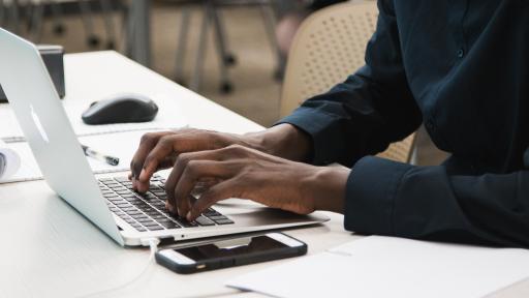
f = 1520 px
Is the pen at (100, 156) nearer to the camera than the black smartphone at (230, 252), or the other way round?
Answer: black smartphone
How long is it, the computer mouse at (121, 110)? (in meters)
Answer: 0.10
